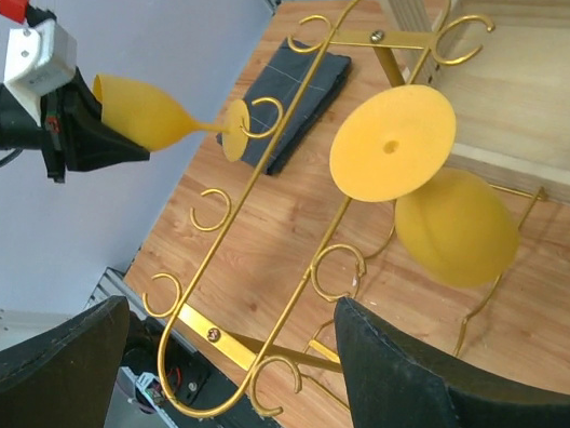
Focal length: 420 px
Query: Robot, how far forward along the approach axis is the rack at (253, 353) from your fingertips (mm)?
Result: 38 mm
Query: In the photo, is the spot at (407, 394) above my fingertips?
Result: no
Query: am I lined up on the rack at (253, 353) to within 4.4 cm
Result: no
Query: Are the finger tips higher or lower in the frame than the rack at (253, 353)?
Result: higher
